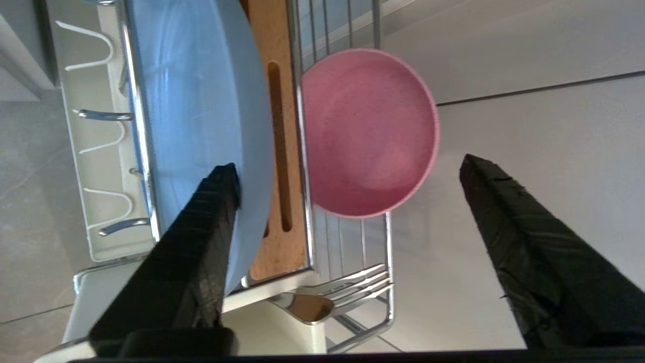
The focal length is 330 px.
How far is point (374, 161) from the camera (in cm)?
27.6
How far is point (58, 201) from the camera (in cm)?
56.7
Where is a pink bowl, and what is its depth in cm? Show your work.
Pixel: (370, 110)
Edges: (366, 49), (378, 214)
Size in pixels = sqrt((378 - 366)^2 + (214 - 49)^2) = 165 px
True size ≈ 12.6 cm
Depth = focal length * true size / size in pixels = 330 * 12.6 / 165 = 25.2 cm
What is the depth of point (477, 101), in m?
0.303
